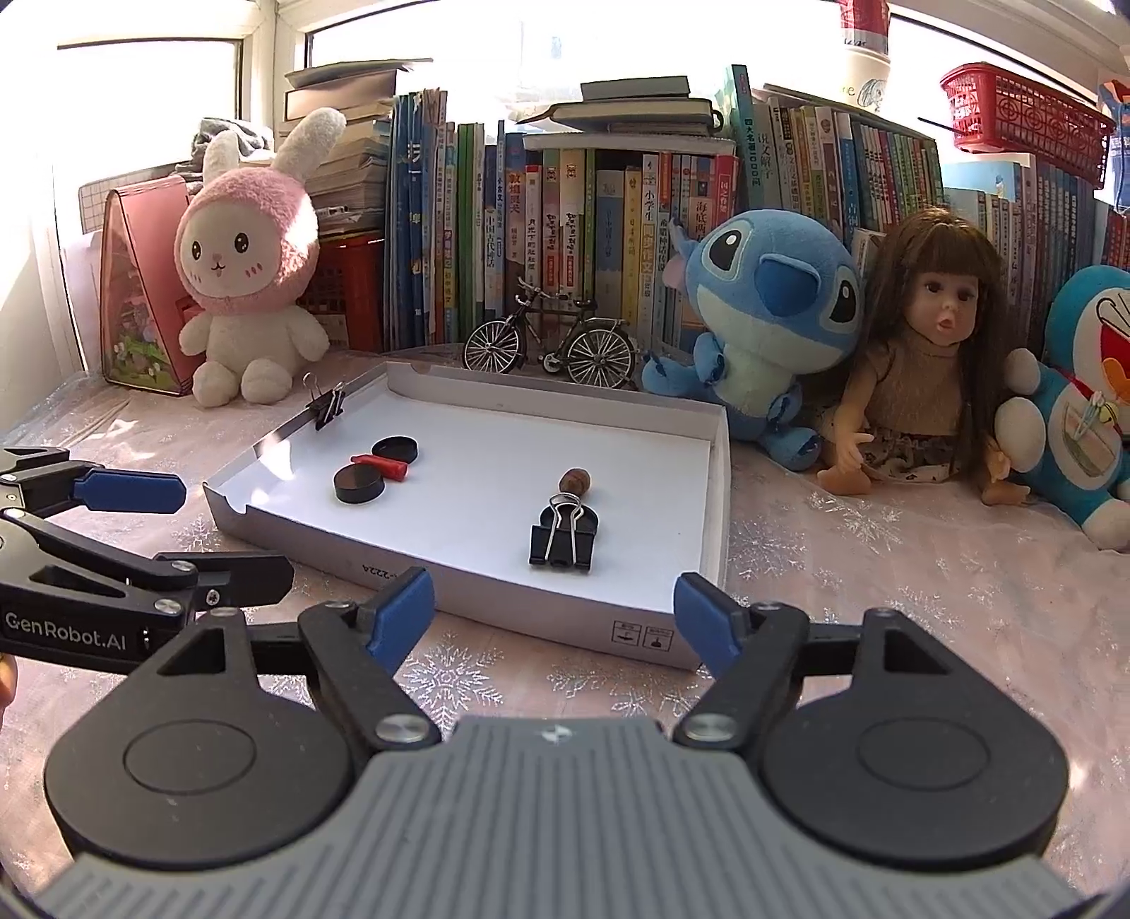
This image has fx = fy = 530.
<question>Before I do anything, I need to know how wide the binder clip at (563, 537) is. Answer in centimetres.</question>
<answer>Roughly 3.4 centimetres.</answer>
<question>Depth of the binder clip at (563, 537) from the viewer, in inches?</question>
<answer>Roughly 11.0 inches.</answer>
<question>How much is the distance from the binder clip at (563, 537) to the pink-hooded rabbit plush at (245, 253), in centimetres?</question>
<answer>Roughly 38.6 centimetres.</answer>
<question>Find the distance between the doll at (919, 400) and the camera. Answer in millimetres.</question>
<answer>Roughly 351 millimetres.</answer>
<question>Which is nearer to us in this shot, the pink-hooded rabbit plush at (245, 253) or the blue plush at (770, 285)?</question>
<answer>The blue plush.</answer>
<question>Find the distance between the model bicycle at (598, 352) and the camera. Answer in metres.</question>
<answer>Roughly 0.499 metres.</answer>
